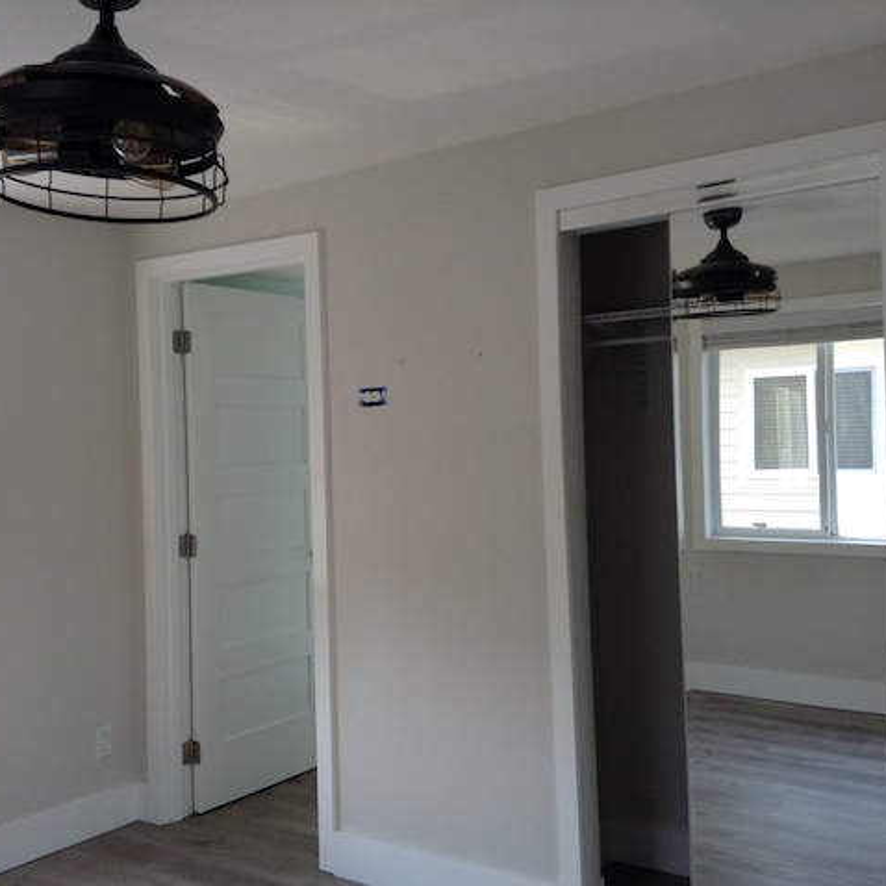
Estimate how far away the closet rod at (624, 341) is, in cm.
331.1
